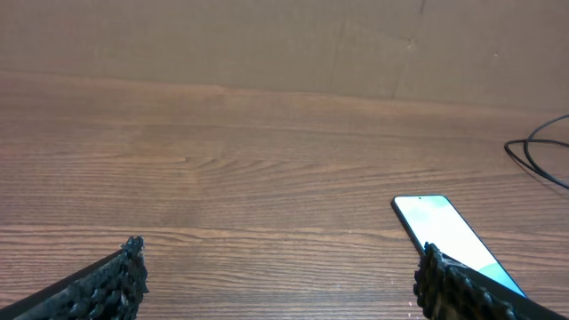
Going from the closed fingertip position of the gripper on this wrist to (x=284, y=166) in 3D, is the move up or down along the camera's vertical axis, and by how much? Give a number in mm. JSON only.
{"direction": "up", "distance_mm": 25}

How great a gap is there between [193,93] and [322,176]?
31.5 cm

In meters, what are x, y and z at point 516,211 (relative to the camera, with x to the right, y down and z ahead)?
(0.305, 0.067, 0.376)

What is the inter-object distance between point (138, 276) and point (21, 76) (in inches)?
25.77

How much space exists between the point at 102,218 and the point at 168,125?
193 mm

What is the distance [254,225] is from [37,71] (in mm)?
569

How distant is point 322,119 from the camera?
52.4cm

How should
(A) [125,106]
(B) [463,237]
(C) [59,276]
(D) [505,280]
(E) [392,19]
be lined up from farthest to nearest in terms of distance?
1. (E) [392,19]
2. (A) [125,106]
3. (B) [463,237]
4. (D) [505,280]
5. (C) [59,276]

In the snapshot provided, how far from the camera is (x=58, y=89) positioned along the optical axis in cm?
51.0

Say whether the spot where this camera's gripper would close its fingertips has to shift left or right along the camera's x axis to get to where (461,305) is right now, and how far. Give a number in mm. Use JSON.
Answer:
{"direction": "right", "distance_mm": 48}

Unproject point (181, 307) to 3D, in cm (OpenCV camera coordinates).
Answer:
(-8.4, 12.0, 23.4)

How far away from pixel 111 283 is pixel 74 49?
63.0cm

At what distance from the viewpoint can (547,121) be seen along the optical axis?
63.1cm

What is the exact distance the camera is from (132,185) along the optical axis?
0.338 metres

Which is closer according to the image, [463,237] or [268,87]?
[463,237]

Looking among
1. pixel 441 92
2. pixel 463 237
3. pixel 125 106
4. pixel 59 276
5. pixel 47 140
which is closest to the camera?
pixel 59 276

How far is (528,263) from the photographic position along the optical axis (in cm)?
30.8

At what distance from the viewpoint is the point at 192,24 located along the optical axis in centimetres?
53.1

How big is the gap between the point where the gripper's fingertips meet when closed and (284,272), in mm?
188

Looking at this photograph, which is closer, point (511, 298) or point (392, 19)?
point (511, 298)

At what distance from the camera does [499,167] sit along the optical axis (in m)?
0.459

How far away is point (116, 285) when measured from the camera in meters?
0.080

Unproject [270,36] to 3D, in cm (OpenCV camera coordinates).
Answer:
(-2.8, -23.7, 55.3)

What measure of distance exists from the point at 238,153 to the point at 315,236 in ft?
0.561

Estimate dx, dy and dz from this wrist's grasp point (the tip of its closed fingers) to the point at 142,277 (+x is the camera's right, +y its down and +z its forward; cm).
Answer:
(-4.6, 0.5, 0.0)

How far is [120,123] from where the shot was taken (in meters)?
0.444

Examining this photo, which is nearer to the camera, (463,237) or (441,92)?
(463,237)
